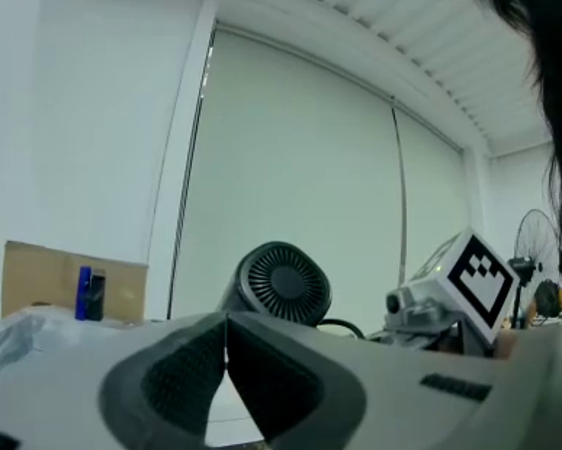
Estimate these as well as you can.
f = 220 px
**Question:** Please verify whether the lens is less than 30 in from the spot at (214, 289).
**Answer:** No.

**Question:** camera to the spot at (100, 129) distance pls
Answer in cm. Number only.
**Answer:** 63.8

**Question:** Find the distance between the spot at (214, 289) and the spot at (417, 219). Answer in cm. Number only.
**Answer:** 173.8

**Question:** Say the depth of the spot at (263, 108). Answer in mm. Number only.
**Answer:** 1183

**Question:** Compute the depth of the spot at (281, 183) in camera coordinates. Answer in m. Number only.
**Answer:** 1.196

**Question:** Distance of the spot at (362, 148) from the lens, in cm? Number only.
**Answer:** 155.0

